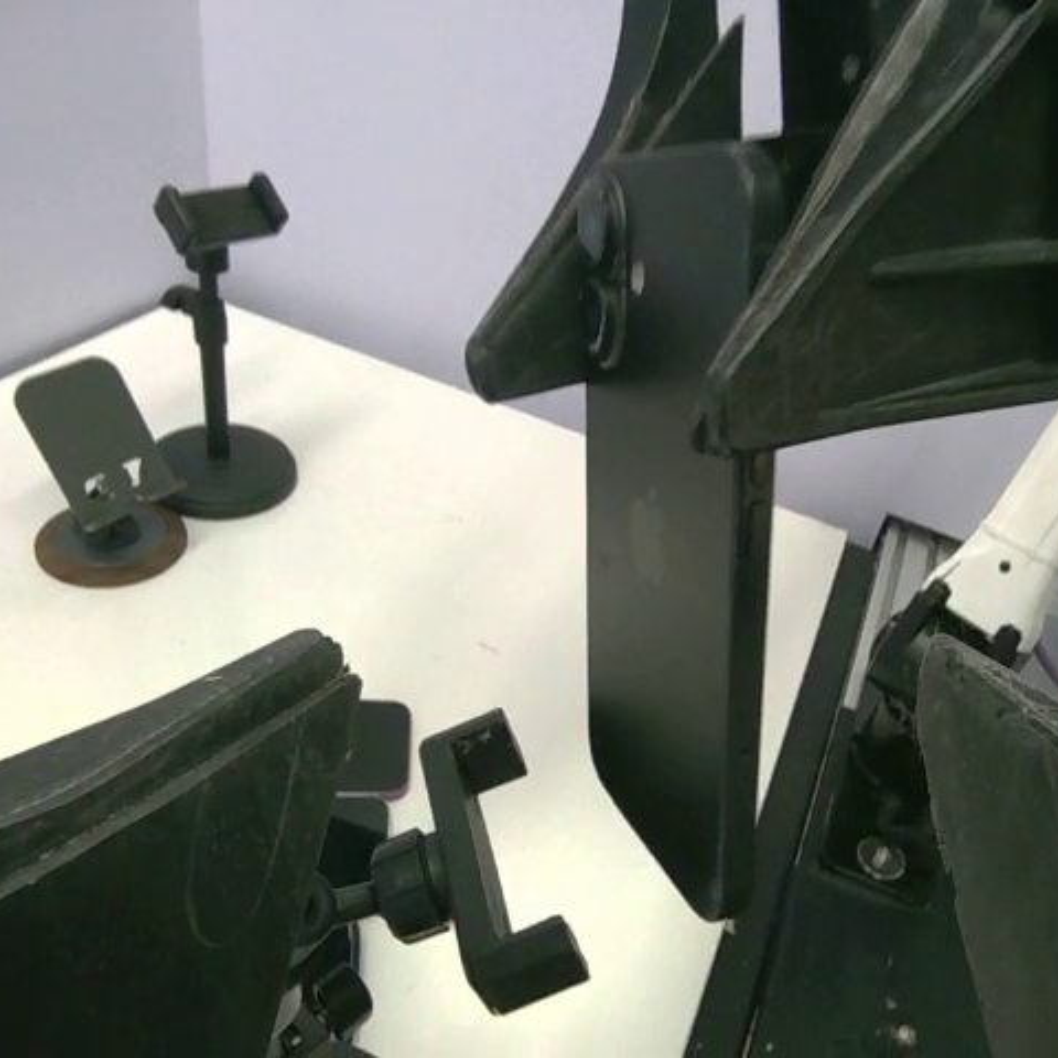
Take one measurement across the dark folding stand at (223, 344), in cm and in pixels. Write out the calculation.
Physical size ~ 23.2 cm
Edge pixels: (218, 187), (230, 515)
Apparent size = sqrt((230 - 218)**2 + (515 - 187)**2) = 328 px
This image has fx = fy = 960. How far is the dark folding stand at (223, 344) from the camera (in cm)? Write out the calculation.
Depth = focal length * physical size / apparent size = 960 * 23.2 / 328 = 67.9 cm
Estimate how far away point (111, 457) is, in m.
0.610
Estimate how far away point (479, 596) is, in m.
0.699
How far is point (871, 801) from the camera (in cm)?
61.0
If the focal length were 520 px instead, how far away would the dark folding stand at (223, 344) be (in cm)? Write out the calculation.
Depth = focal length * physical size / apparent size = 520 * 23.2 / 328 = 36.8 cm
